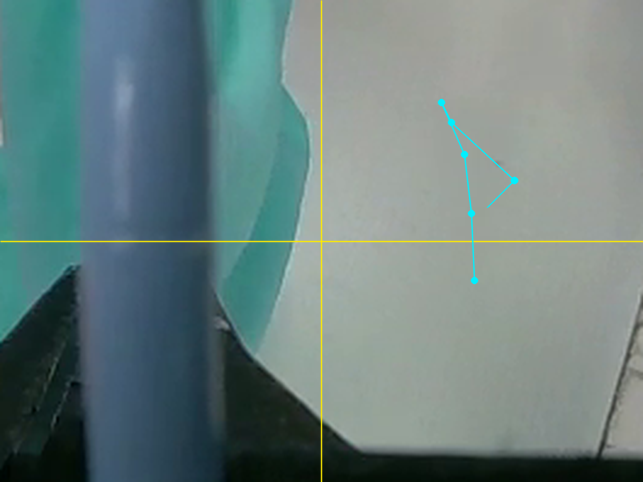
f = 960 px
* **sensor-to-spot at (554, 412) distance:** 0.514m
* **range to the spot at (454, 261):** 0.538m
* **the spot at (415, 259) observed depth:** 0.537m
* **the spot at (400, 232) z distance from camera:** 0.541m
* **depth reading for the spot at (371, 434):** 0.503m
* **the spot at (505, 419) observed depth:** 0.511m
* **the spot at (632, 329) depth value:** 0.533m
